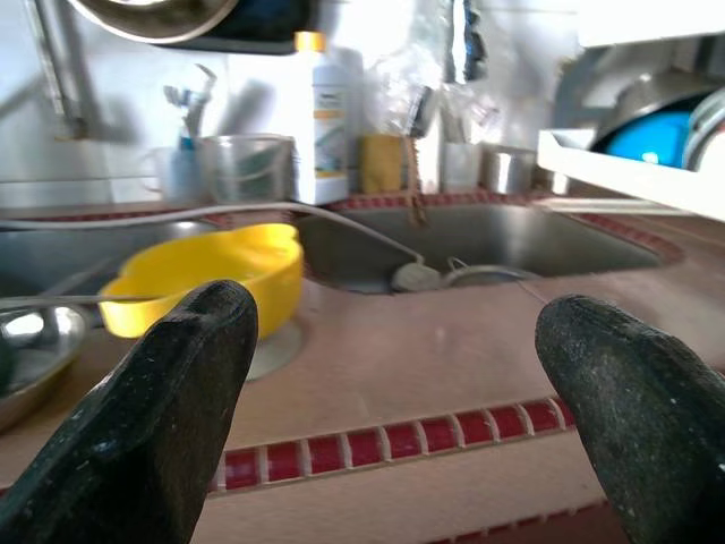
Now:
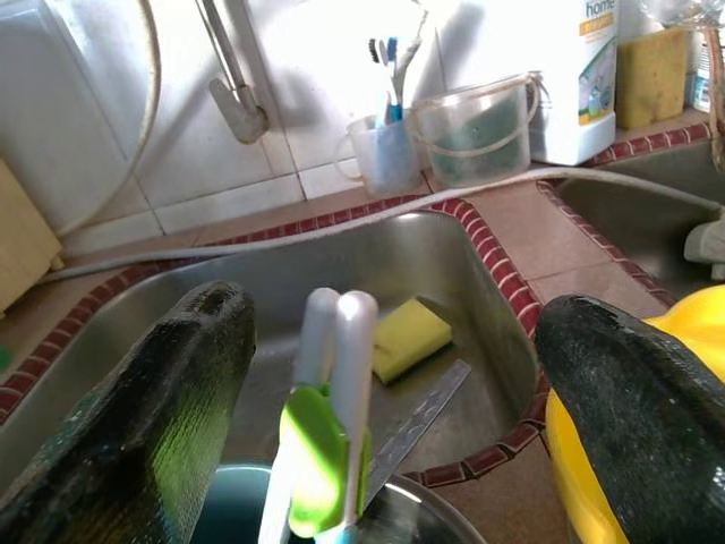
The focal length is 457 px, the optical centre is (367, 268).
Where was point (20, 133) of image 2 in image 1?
out of view
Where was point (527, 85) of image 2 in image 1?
[280, 143]
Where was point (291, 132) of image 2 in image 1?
[107, 144]
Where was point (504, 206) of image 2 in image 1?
[252, 220]
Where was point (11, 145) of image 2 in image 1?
out of view
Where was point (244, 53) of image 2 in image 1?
[72, 74]
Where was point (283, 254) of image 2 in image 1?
[76, 236]
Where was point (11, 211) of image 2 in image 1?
out of view
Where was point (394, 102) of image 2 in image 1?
[186, 136]
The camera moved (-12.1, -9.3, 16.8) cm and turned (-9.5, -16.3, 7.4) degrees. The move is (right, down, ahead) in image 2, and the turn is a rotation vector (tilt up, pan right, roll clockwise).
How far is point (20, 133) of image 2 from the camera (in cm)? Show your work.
Same point in image 1: out of view, so can't triangulate
Depth ≈ 51.0 cm
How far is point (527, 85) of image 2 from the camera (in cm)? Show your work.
Same point in image 1: (280, 143)
Lens distortion: small
Without the rotation = (280, 143) rotated by (9.5, 16.3, -7.4) degrees = (389, 64)
Parallax in x = 389 − 527 = -138 px
Pixels from centre = 389 − 367 = 22 px
Depth = (focal length × move right − pixels from centre × move ahead) ÷ parallax = (457 × (-12.1) − 22 × 16.8) ÷ (-138) = (-5529.7 − 369.6) ÷ (-138) = -5899.3 ÷ (-138) = 42.7 cm
